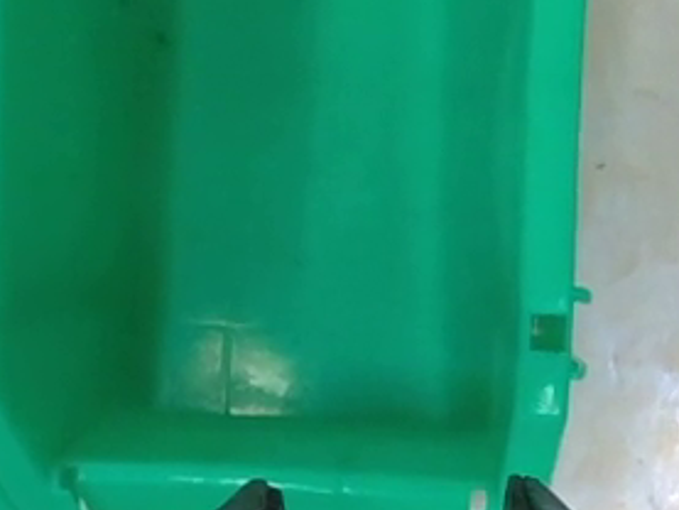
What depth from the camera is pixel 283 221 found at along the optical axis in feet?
0.922

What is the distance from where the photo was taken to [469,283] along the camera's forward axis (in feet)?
0.899

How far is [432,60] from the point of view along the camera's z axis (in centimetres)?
27.7

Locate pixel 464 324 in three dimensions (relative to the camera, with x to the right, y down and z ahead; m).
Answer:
(0.033, 0.018, 0.274)

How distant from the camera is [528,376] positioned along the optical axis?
0.196 meters

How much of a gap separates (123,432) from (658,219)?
0.474 feet

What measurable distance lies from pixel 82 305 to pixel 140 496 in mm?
46

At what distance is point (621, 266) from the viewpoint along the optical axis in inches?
10.64

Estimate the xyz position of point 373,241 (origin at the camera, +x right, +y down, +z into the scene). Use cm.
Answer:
(1.0, -0.3, 27.8)

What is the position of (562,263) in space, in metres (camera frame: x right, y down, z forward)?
(0.042, 0.002, 0.196)

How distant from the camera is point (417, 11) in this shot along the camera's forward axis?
27.7 cm

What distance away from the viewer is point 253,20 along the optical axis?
283 mm

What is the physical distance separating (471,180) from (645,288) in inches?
2.08

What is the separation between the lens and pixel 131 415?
0.272 metres

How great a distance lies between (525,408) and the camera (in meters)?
0.198

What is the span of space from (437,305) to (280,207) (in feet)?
0.158

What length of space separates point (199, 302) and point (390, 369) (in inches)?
2.10
